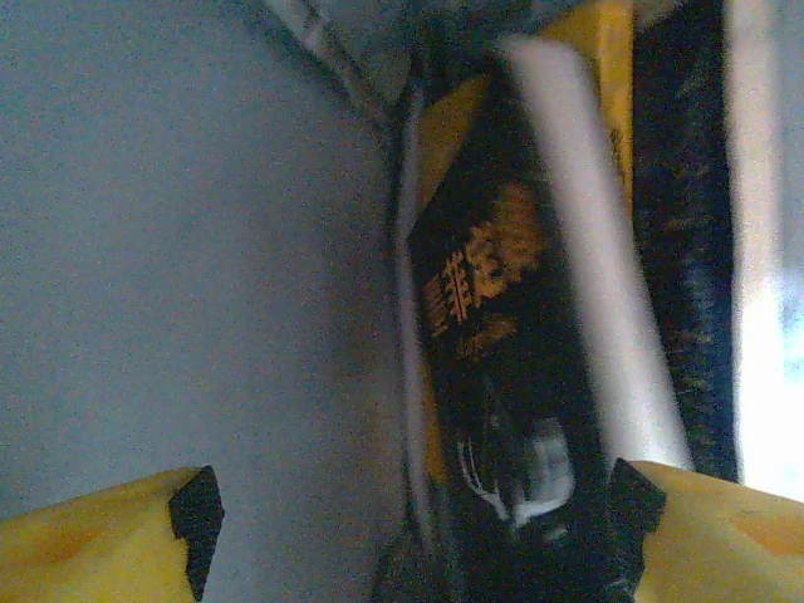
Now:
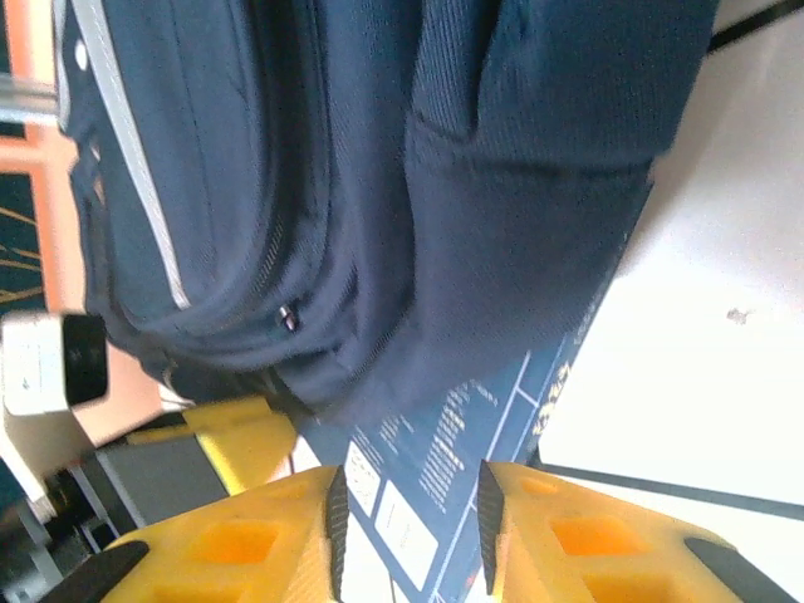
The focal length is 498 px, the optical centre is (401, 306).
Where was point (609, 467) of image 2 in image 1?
out of view
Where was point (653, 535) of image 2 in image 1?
on the gripper
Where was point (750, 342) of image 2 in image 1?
out of view
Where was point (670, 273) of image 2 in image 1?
out of view
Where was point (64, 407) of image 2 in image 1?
out of view
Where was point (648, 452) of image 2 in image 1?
out of view
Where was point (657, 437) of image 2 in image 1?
out of view
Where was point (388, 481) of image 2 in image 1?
out of view
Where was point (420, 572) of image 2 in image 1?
out of view
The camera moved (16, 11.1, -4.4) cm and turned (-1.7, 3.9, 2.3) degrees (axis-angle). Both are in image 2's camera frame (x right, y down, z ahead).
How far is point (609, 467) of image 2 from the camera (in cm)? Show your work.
Match in image 1: out of view, so can't triangulate
Estimated depth ≈ 13.6 cm
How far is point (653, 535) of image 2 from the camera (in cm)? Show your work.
Match in image 1: it moves with the camera, so can't triangulate
Estimated depth ≈ 6.3 cm
